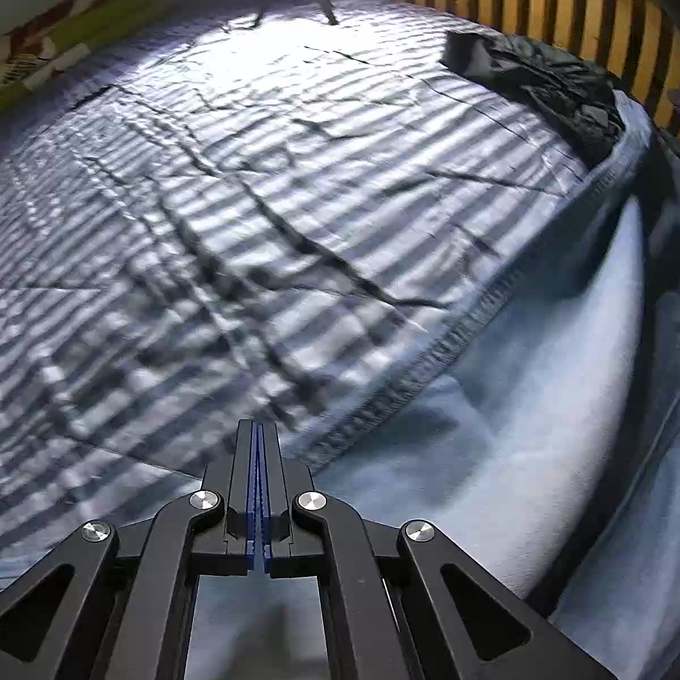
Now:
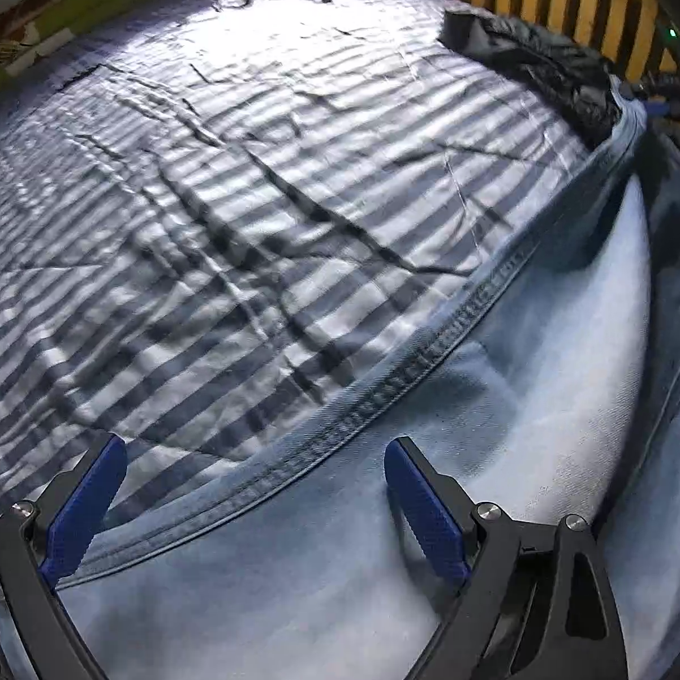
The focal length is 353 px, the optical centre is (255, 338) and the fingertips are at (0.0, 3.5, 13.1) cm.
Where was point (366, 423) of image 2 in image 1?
[336, 453]
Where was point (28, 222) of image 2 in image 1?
[35, 241]
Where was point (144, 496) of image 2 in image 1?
[129, 509]
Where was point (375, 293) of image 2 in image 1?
[354, 326]
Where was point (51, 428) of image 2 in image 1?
[48, 441]
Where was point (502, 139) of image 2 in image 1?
[497, 164]
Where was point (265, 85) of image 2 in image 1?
[264, 112]
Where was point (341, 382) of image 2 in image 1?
[314, 412]
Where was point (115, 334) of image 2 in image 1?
[108, 357]
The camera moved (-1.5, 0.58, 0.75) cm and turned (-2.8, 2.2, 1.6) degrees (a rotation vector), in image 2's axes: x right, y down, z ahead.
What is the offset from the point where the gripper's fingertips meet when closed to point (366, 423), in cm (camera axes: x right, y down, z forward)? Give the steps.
Same point in image 1: (336, 453)
Lens distortion: small
With the camera's turn undone = (336, 453) rotated by (2.8, -2.2, -1.6) degrees = (324, 431)
Shift in x = 324 - 366 = -42 px
Pixels from centre = 324 - 255 = 69 px
Depth = (focal length · move right - pixels from centre · move ahead) / shift = (353 · (-1.5) - 69 · 0.75) / (-42) = (-529.5 - 51.75) / (-42) = -581.25 / (-42) = 13.8 cm
Right of the camera ≈ 4.6 cm
Down from the camera ≈ 3.5 cm
From the fingertips = (right, down, depth) - fingertips = (4.6, 3.5, 13.8) - (0.0, 3.5, 13.1) = (4.6, 0.0, 0.7) cm
Between the fingers? maybe
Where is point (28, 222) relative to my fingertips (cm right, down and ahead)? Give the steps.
Same point in image 1: (35, 241)
Lens distortion: too large to triangulate
Depth by eye ≈ 23.9 cm
Right of the camera ≈ -19.1 cm
Down from the camera ≈ -9.8 cm
From the fingertips = (right, down, depth) - fingertips = (-19.1, -9.8, 23.9) - (0.0, 3.5, 13.1) = (-19.1, -13.3, 10.8) cm
Between the fingers? no
